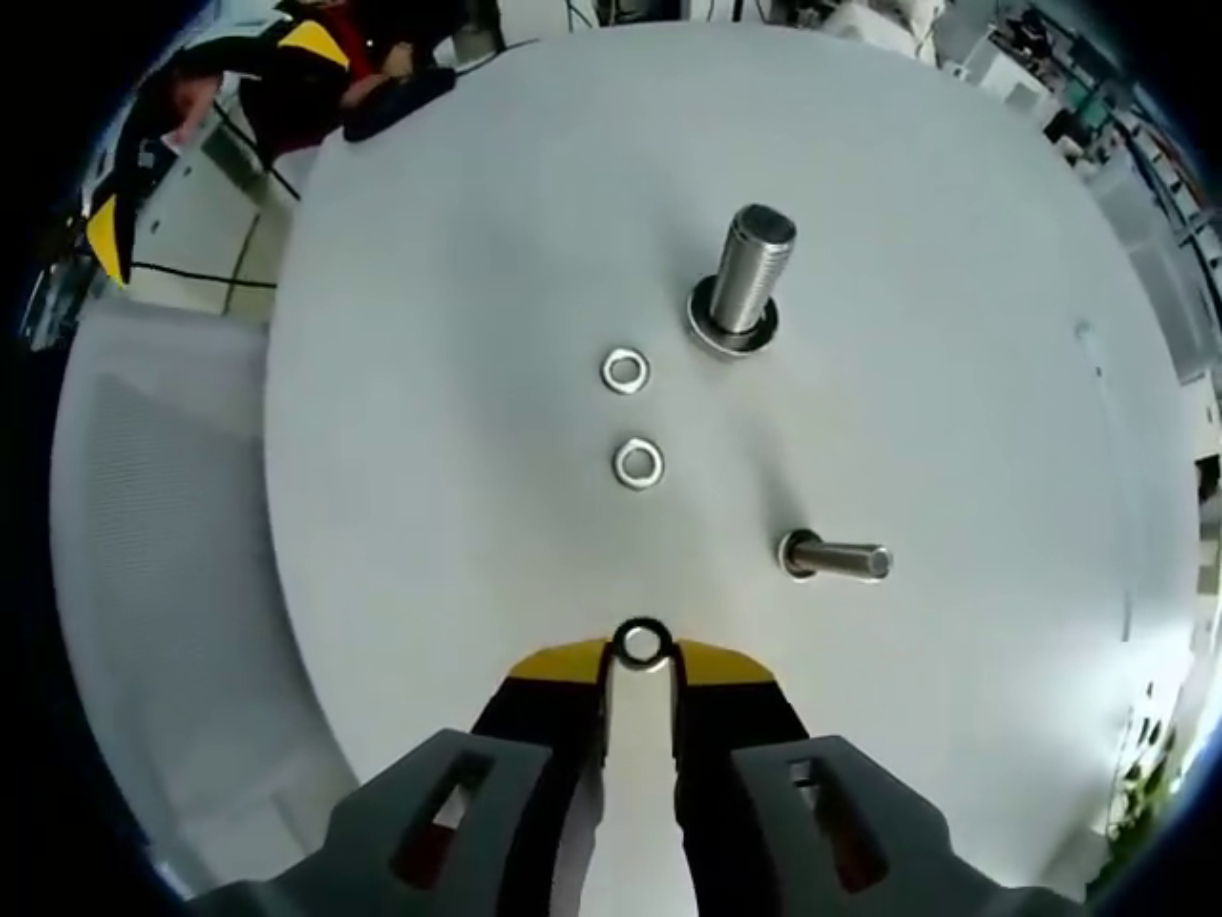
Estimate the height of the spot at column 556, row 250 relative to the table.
0.0 cm
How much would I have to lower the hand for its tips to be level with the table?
1.7 cm
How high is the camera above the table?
15.1 cm
